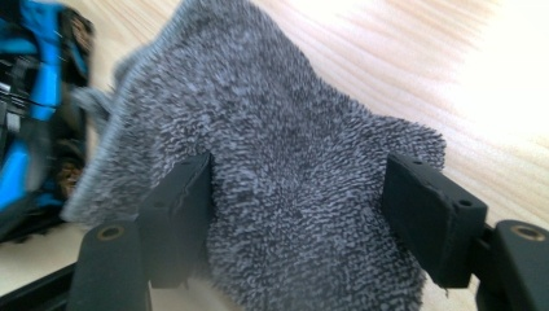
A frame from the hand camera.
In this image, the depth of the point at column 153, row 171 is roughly 98 millimetres.
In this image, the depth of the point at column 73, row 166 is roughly 125 millimetres.
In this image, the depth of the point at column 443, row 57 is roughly 172 millimetres.
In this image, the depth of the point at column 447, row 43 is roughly 177 millimetres.
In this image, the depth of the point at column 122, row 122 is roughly 100 millimetres.
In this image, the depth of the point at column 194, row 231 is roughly 78 millimetres.
